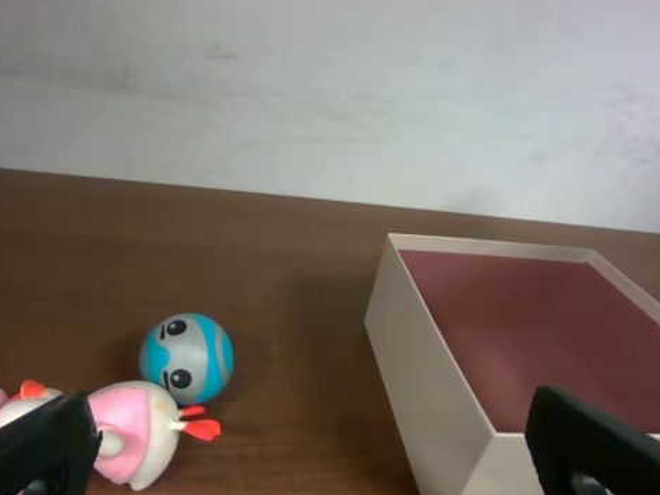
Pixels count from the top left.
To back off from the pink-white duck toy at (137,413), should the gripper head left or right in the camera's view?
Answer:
right
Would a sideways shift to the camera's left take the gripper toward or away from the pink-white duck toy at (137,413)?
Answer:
toward
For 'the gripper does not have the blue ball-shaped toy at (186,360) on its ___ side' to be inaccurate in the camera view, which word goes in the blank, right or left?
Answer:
left
